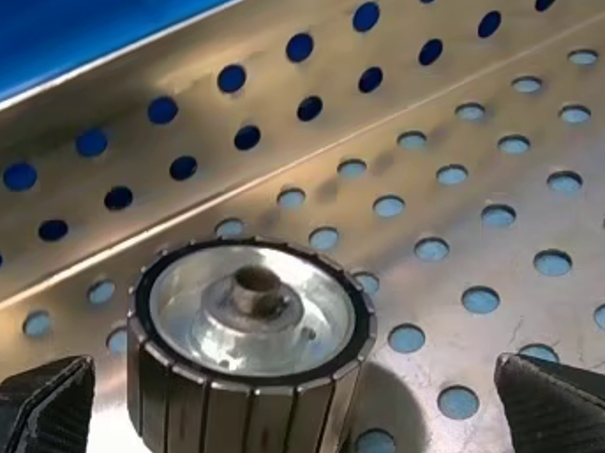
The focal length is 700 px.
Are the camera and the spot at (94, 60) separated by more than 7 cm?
yep
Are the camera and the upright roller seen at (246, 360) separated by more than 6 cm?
yep
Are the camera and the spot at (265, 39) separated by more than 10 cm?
yep
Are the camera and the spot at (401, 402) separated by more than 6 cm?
yep
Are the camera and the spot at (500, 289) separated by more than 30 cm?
nope
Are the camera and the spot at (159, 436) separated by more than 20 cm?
nope
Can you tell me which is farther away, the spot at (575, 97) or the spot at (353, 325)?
spot at (575, 97)
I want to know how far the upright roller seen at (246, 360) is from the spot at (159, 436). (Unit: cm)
2.0
